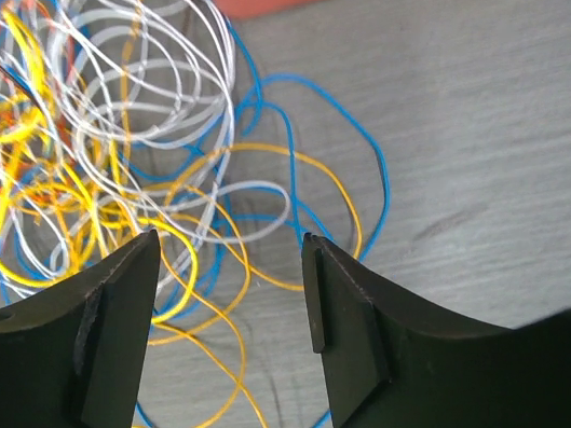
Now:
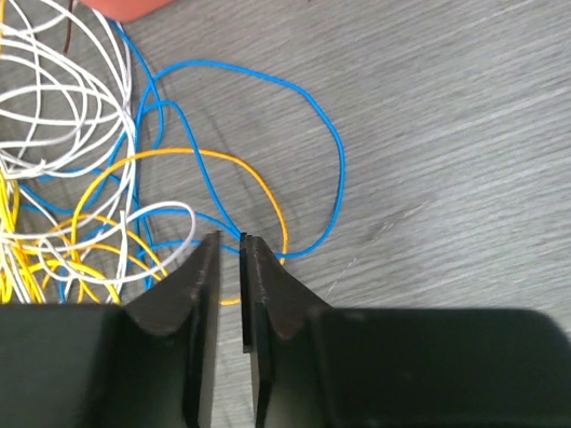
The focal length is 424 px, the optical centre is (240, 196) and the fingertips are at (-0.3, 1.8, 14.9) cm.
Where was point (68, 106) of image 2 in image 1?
[174, 81]
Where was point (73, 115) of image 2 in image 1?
[177, 91]
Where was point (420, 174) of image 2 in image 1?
[475, 186]
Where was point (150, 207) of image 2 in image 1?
[241, 184]
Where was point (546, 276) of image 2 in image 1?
[570, 285]
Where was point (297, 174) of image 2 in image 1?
[368, 173]
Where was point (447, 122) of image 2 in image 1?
[504, 146]
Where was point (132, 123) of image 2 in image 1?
[232, 108]
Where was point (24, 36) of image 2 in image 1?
[157, 16]
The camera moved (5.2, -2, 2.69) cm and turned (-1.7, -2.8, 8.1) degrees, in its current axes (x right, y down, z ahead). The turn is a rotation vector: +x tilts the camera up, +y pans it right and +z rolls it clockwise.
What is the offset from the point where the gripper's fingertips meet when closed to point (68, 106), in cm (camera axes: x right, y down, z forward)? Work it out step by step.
Same point in image 1: (174, 81)
Lens distortion: small
With the camera's turn undone = (174, 81) rotated by (1.7, 2.8, -8.1) degrees = (178, 77)
Parallax in x = 178 - 68 = 110 px
Pixels from centre = 178 - 240 = -62 px
Depth = (focal length * move right - pixels from centre * move ahead) / parallax = (424 * 5.2 - (-62) * 2.69) / 110 = (2204.8 - (-166.78)) / 110 = 2371.58 / 110 = 21.6 cm
Right of the camera = (x - centre x) * depth / focal length = (68 - 240) * 21.6 / 424 = -8.8 cm
Down from the camera = (y - centre y) * depth / focal length = (106 - 196) * 21.6 / 424 = -4.6 cm
Offset = (right, down, depth) - fingertips = (-8.8, -4.6, 21.6) - (-0.3, 1.8, 14.9) = (-8.5, -6.4, 6.7) cm
Would the fingertips close on that exact spot? no
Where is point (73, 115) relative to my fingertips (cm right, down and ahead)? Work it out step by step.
Same point in image 1: (177, 91)
Lens distortion: small
With the camera's turn undone = (177, 91) rotated by (1.7, 2.8, -8.1) degrees = (183, 87)
Parallax in x = 183 - 73 = 110 px
Pixels from centre = 183 - 240 = -57 px
Depth = (focal length * move right - pixels from centre * move ahead) / parallax = (424 * 5.2 - (-57) * 2.69) / 110 = (2204.8 - (-153.33)) / 110 = 2358.13 / 110 = 21.4 cm
Right of the camera = (x - centre x) * depth / focal length = (73 - 240) * 21.4 / 424 = -8.4 cm
Down from the camera = (y - centre y) * depth / focal length = (115 - 196) * 21.4 / 424 = -4.1 cm
Offset = (right, down, depth) - fingertips = (-8.4, -4.1, 21.4) - (-0.3, 1.8, 14.9) = (-8.1, -5.9, 6.5) cm
Would the fingertips close on that exact spot? no
